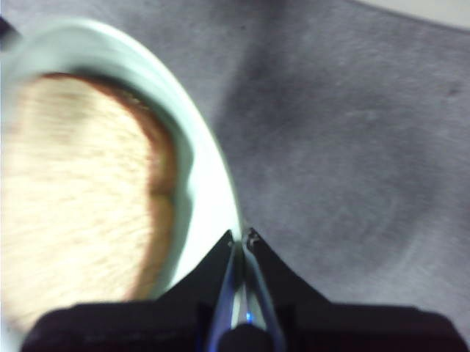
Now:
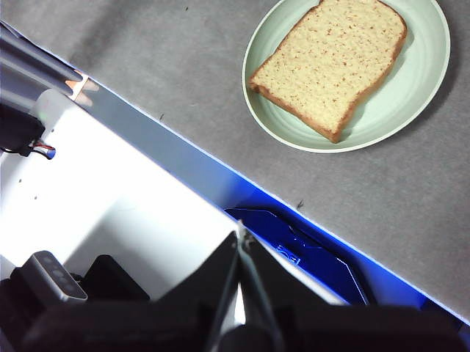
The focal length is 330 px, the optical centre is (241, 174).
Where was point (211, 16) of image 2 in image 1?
hidden
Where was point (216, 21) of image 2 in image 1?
hidden
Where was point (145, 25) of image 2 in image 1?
hidden
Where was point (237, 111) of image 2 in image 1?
hidden
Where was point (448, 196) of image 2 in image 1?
out of view
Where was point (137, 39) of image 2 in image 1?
hidden
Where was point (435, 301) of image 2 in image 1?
out of view
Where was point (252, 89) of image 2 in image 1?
hidden
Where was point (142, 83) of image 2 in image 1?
hidden
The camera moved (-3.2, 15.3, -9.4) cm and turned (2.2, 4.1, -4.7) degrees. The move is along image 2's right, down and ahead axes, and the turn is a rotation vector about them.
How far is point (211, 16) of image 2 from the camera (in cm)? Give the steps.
Same point in image 1: hidden, so can't triangulate
Estimated depth ~ 43.6 cm
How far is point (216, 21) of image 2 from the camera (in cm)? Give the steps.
Same point in image 1: hidden, so can't triangulate
Estimated depth ~ 43.2 cm
